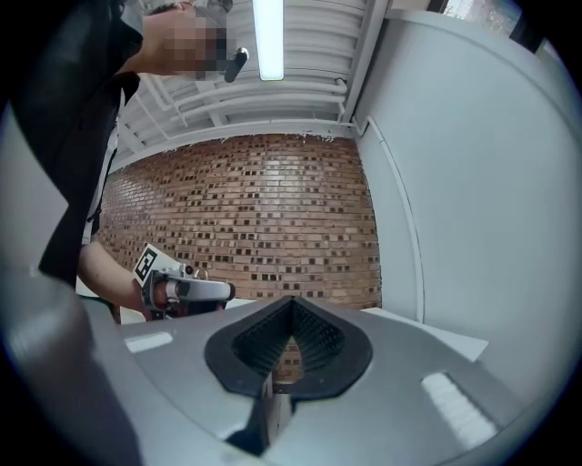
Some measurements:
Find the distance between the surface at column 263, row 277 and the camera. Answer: Approx. 38.0 in.
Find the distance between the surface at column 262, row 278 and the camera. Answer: Approx. 37.8 in.
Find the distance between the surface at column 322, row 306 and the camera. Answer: Approx. 3.7 in.
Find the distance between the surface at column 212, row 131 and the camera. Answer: Approx. 50.6 in.
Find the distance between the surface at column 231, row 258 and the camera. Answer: Approx. 39.3 in.
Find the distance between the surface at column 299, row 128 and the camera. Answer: Approx. 55.0 in.
